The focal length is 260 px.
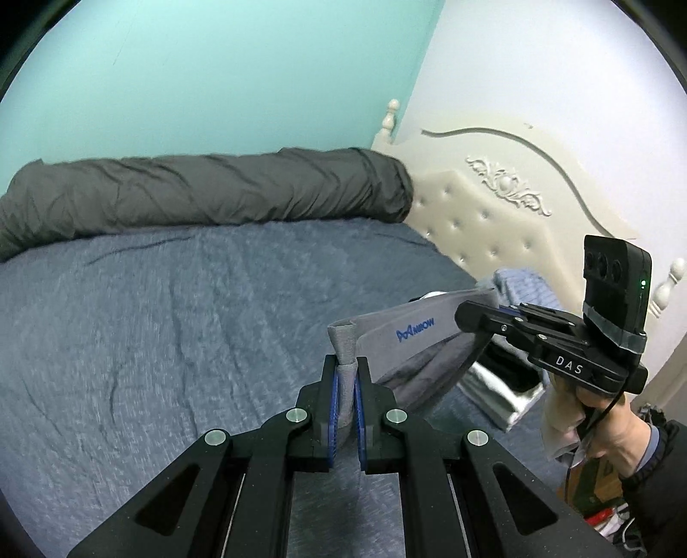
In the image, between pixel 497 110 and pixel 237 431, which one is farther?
pixel 497 110

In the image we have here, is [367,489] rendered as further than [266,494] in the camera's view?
Yes

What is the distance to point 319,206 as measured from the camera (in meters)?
0.94

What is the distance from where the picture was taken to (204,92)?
26.47 inches

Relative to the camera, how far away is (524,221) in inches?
28.30

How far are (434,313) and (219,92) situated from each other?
3.576 feet

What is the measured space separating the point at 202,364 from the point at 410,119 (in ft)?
4.41

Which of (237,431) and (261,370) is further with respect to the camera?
(261,370)

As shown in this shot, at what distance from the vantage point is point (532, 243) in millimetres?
707

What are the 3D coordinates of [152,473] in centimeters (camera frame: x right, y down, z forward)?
(-27.6, 25.9, 23.3)

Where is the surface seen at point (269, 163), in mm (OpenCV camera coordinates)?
(-291, -491, 888)

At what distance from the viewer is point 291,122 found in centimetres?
95.0

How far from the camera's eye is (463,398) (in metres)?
0.52

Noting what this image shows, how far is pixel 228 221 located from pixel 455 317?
2.633 ft

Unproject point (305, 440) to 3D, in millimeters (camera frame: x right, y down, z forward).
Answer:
(-13, 47, 73)

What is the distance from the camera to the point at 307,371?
0.48 metres

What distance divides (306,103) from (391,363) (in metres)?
1.17

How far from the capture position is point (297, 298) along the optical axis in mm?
644

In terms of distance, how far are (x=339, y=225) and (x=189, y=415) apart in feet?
2.74

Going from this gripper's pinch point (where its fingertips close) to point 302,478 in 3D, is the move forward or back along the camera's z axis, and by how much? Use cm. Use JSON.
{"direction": "forward", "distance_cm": 19.0}

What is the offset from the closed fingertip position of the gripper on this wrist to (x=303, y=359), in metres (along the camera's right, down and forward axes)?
(-0.083, 0.098, 0.374)

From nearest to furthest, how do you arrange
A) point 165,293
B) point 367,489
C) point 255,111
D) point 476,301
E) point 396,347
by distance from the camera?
point 396,347
point 476,301
point 367,489
point 165,293
point 255,111

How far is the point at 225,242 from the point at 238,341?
0.37 metres

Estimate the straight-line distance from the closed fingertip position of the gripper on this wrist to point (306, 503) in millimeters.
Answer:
319

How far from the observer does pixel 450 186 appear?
931 mm

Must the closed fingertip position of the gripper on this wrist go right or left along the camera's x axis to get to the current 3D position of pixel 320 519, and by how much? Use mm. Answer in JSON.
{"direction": "left", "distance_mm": 35}

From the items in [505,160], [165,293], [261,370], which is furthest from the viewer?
[505,160]
